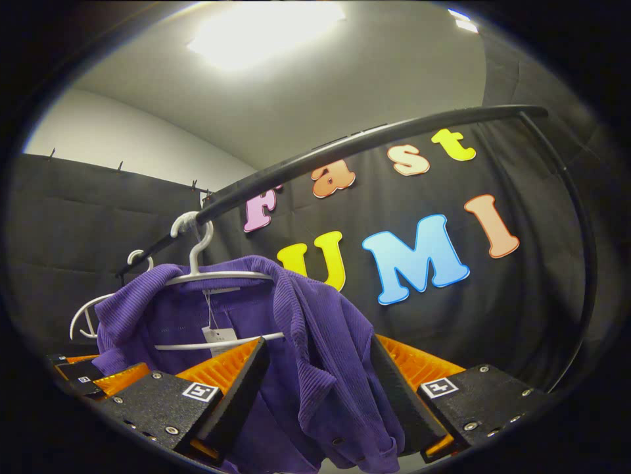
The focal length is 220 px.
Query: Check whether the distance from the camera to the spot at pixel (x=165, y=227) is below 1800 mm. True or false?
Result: True.
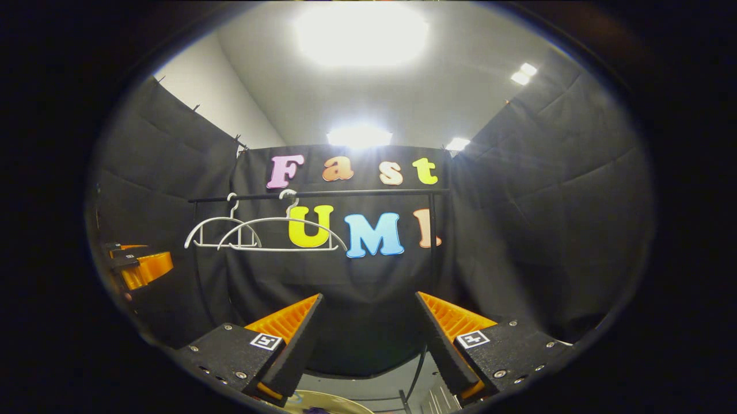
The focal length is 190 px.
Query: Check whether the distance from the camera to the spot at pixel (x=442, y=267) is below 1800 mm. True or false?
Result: True.
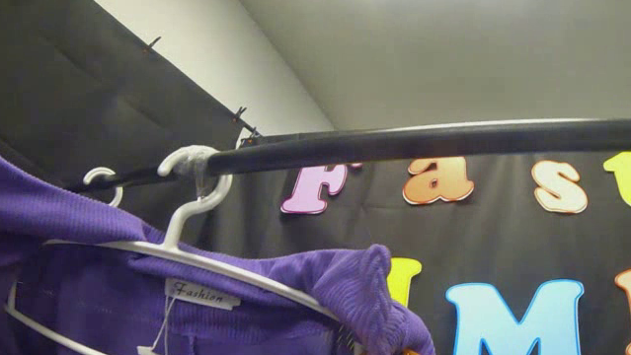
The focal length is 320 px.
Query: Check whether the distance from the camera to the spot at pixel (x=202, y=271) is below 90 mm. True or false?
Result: False.
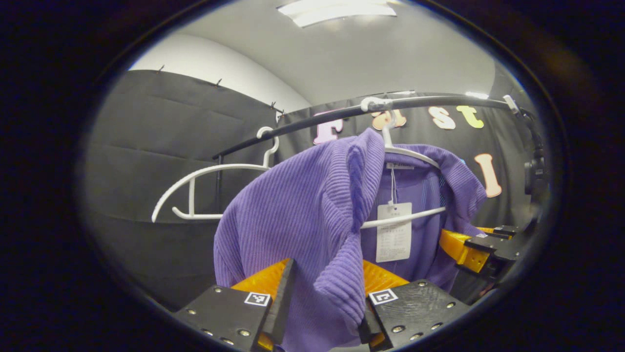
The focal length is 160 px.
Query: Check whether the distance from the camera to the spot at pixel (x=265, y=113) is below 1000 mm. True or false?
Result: False.
